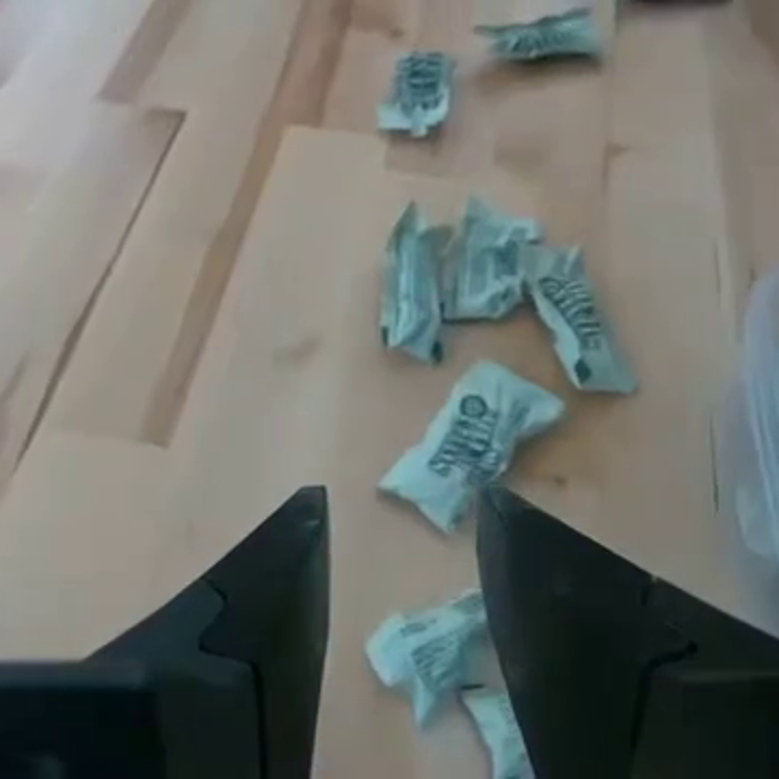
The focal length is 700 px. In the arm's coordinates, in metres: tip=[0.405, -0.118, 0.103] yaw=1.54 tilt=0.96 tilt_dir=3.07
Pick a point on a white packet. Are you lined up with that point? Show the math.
White packet: pixel (500, 410)
Where the gripper would land, going straight down: (359, 666)
Gap right in the picture: about 0.043 m
Gap up in the picture: about 0.072 m
Picture right, in the arm's axes = (cos(yaw), sin(yaw)) = (cos(1.54), sin(1.54)) = (0.031, 1.000)
Picture up, in the arm's axes = (-sin(yaw), cos(yaw)) = (-1.000, 0.031)
Move = gap right * picture right + gap up * picture up = 0.043 * (0.031, 1.000) + 0.072 * (-1.000, 0.031) = (-0.071, 0.045) m
Target = tip + move = (0.405, -0.118) + (-0.071, 0.045) = (0.334, -0.073) m
Distance to move = sqrt((-0.071)^2 + 0.045^2) = 0.084 m
Lined up (within 0.02 m)? 0.084 >= 0.02, so no
